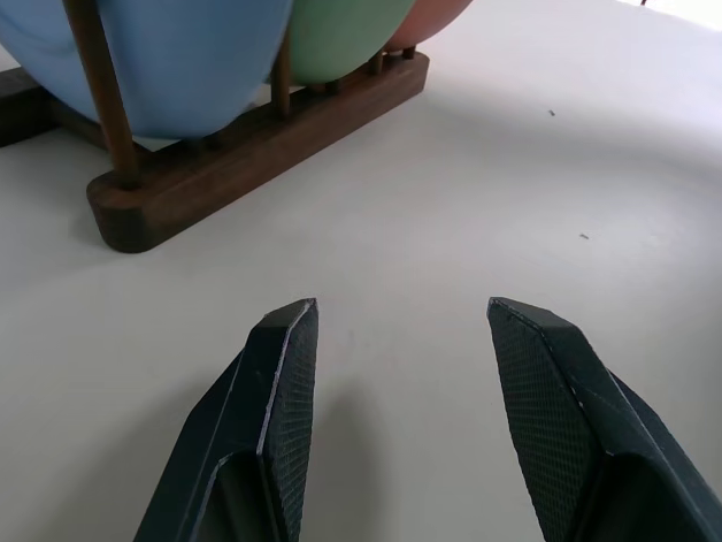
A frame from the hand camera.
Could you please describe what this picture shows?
The picture shows the two dark jaws of a gripper above a pale surface, with a dark brown wooden rack holding blue, green and reddish rounded items at the upper left.
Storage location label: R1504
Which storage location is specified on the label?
The specified storage location is R1504.
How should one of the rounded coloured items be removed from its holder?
Grip the edge gently and lift upward.
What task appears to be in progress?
The gripper appears to be working near a rack of coloured items, possibly to remove or place one.
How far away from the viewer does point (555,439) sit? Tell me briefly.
Seen from the camera, point (555,439) lies at a depth of 70 millimeters.
